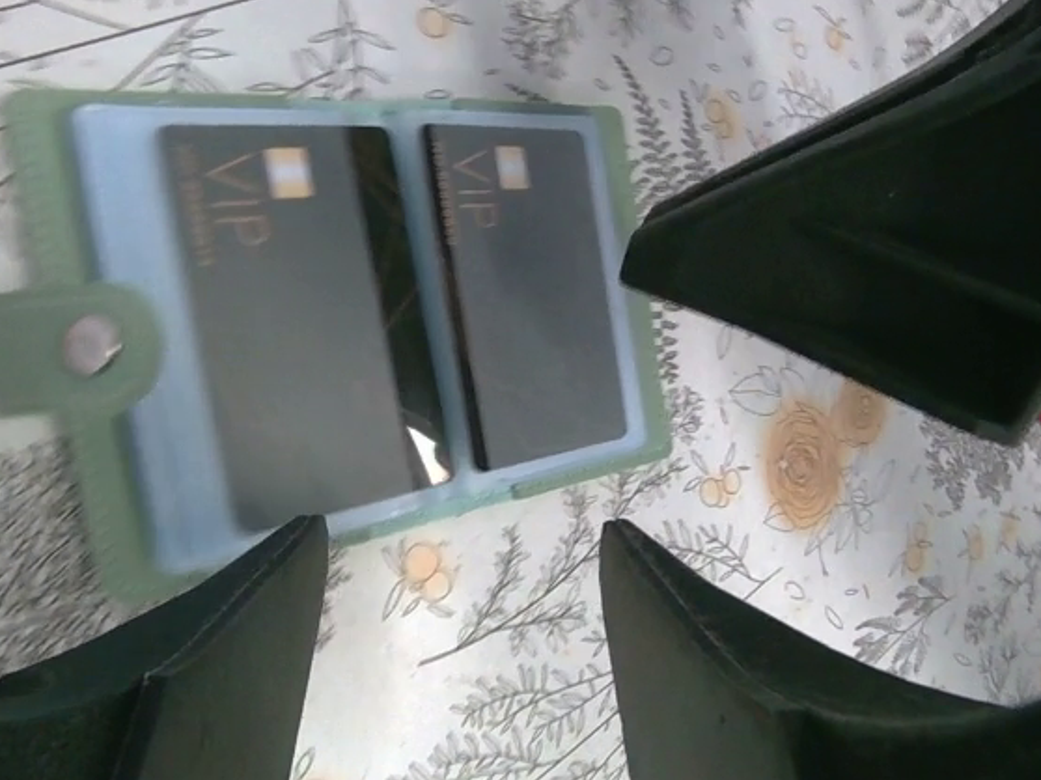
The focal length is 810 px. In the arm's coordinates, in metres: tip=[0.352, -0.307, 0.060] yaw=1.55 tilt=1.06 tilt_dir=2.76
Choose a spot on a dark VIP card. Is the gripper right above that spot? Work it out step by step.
Dark VIP card: pixel (513, 189)
Spot straight below the gripper: (372, 524)
Error right in the image ~ 0.037 m
Error up in the image ~ 0.086 m
Image right, in the arm's axes = (cos(yaw), sin(yaw)) = (cos(1.55), sin(1.55)) = (0.021, 1.000)
Image up, in the arm's axes = (-sin(yaw), cos(yaw)) = (-1.000, 0.021)
Move = error right * image right + error up * image up = 0.037 * (0.021, 1.000) + 0.086 * (-1.000, 0.021) = (-0.085, 0.039) m
Target = tip + move = (0.352, -0.307) + (-0.085, 0.039) = (0.267, -0.268) m
Length of the move = sqrt((-0.085)**2 + 0.039**2) = 0.094 m
Lined up (within 0.02 m)? 0.094 >= 0.02, so no
